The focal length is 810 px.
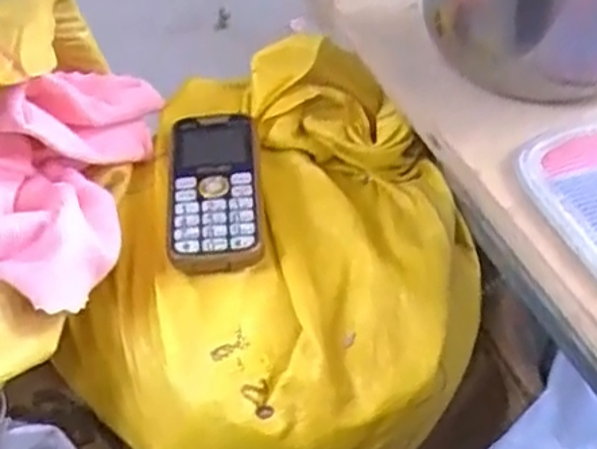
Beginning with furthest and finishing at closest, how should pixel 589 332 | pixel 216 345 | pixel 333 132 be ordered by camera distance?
pixel 333 132 → pixel 216 345 → pixel 589 332

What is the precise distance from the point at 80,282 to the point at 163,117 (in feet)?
0.574

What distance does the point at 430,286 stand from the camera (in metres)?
0.516

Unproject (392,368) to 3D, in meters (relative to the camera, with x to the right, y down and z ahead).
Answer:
(0.055, 0.085, 0.473)

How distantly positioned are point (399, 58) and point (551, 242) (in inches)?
8.72

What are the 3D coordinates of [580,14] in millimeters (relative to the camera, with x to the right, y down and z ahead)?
(169, -126, 488)

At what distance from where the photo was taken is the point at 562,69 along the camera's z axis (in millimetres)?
495

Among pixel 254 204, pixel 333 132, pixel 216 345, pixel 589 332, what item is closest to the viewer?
pixel 589 332

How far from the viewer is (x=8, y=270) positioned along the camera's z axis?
45.7 cm

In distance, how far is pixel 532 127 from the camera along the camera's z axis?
0.489 metres

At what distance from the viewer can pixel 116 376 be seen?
470mm

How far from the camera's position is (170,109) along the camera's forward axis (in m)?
0.607

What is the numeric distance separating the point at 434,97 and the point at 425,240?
0.095m

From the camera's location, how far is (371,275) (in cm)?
51.1

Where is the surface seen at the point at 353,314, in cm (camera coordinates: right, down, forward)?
(3.3, 5.5, 48.8)

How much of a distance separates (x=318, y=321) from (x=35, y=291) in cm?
16.5

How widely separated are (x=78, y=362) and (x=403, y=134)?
0.269 metres

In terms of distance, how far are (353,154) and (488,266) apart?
0.125 metres

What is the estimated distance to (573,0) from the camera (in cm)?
48.8

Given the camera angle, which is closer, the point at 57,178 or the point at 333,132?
the point at 57,178

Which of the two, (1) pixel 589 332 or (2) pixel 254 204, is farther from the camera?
(2) pixel 254 204

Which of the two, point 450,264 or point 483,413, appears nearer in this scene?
point 450,264

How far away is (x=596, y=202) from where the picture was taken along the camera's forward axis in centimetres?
42.8
